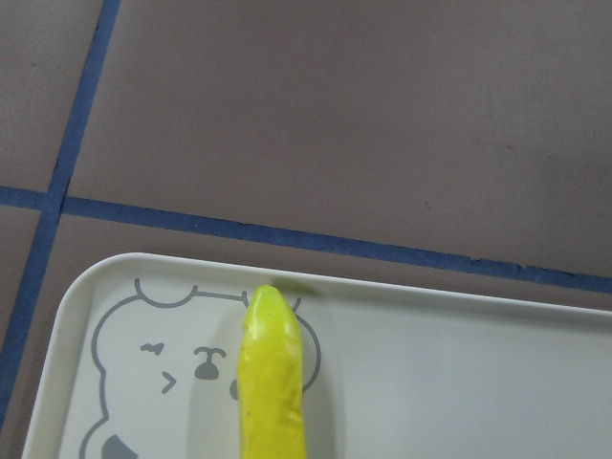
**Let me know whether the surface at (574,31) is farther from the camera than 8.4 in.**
yes

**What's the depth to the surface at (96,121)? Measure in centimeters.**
The surface at (96,121) has a depth from the camera of 24.8 cm.

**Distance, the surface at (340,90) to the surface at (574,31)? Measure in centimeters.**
The segment joining the surface at (340,90) and the surface at (574,31) has a length of 18.5 cm.

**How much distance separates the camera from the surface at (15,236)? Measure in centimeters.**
Relative to the camera, the surface at (15,236) sits at a depth of 22.6 cm.

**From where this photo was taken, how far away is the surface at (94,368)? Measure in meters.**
From the lens, the surface at (94,368) is about 0.214 m away.

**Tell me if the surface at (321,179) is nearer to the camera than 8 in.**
no

